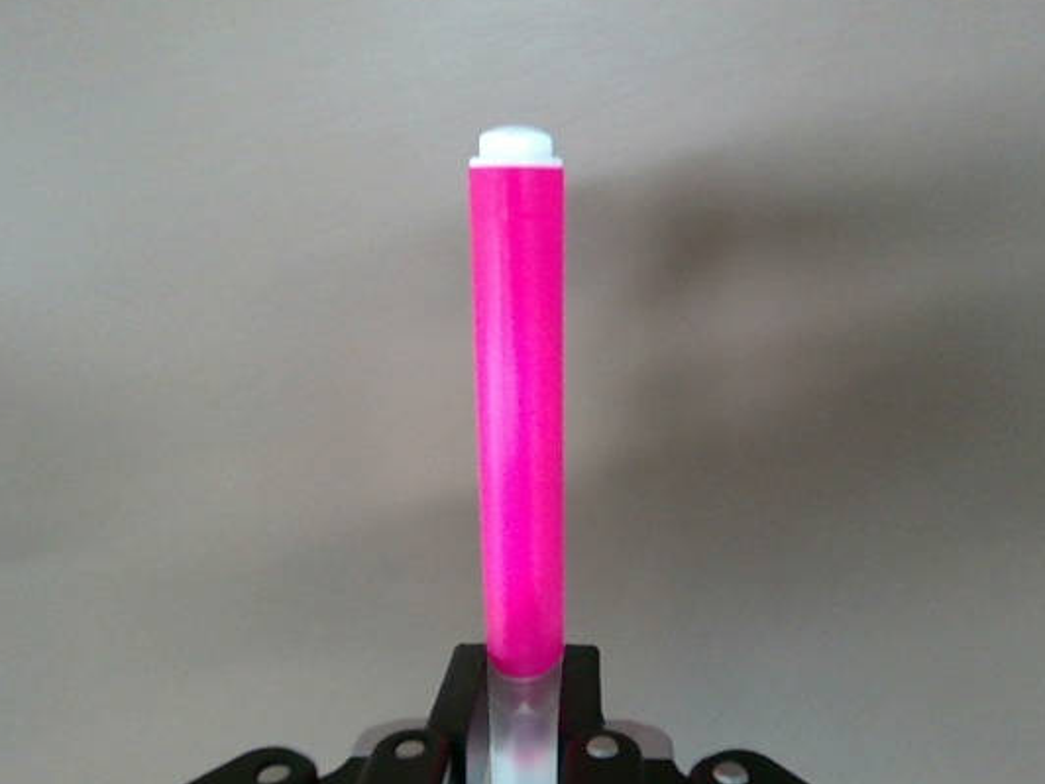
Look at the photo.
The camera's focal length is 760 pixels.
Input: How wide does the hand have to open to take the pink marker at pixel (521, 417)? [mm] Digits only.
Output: 15
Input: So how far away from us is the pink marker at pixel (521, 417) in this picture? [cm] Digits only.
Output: 12.9
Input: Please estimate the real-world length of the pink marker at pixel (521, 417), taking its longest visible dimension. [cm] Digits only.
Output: 9.6
